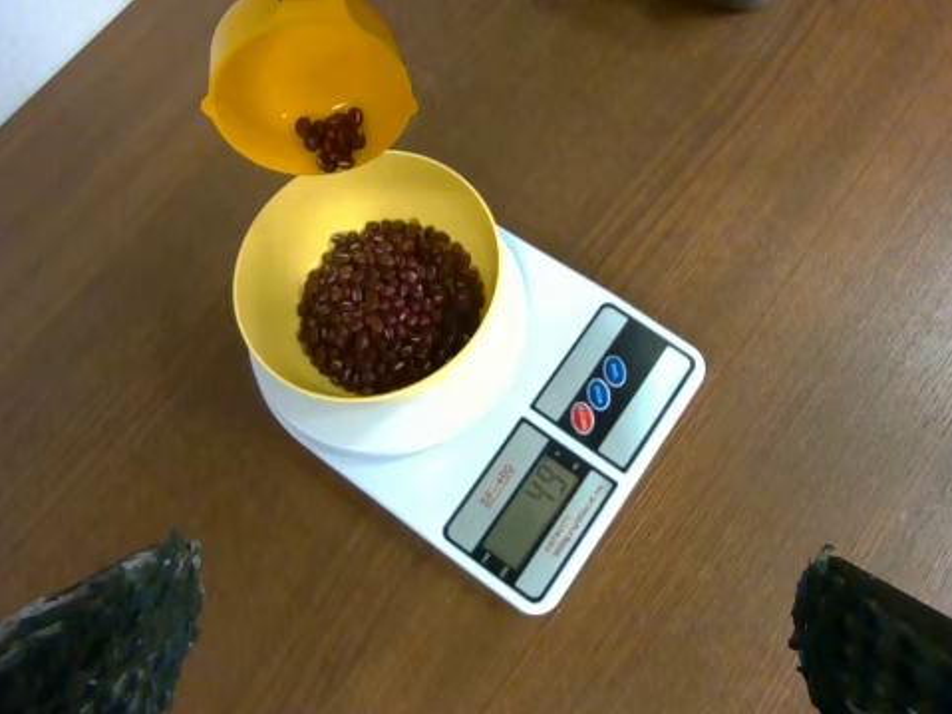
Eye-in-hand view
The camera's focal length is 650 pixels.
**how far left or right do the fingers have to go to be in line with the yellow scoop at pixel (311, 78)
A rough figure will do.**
Roughly 6 cm left for the yellow scoop at pixel (311, 78).

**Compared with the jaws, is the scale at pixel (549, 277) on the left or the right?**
Right, judging by the image.

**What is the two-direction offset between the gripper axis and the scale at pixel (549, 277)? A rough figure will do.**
Aligning the claw with the scale at pixel (549, 277) in the end effector's frame takes 2 cm right and 4 cm down.

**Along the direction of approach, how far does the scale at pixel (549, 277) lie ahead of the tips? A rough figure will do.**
The scale at pixel (549, 277): 25 cm.

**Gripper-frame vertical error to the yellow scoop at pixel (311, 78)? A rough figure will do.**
The up/down offset of the yellow scoop at pixel (311, 78) from the tool axis, in the gripper's own frame, is 6 cm up.

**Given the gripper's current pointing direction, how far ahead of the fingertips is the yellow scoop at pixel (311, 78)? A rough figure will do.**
15 cm in the pointing direction.

